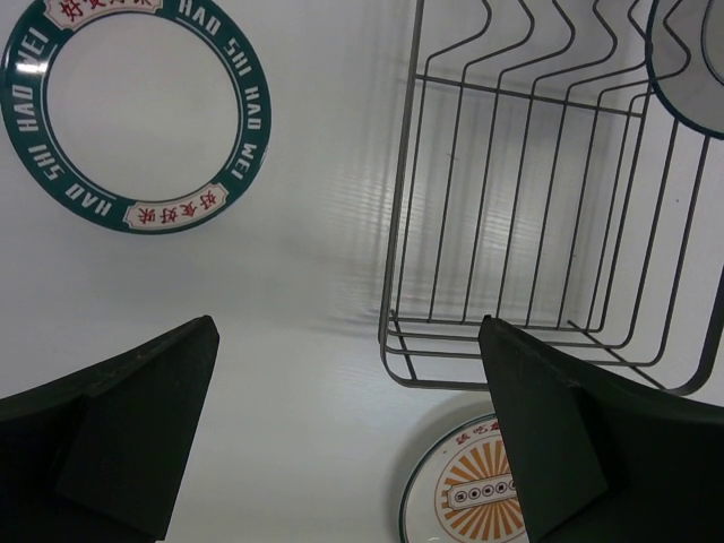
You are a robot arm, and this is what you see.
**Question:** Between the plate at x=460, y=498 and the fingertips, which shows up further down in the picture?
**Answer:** the plate at x=460, y=498

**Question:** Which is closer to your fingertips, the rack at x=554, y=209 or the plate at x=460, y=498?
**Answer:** rack

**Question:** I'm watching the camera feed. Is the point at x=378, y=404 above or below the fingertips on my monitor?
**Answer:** below

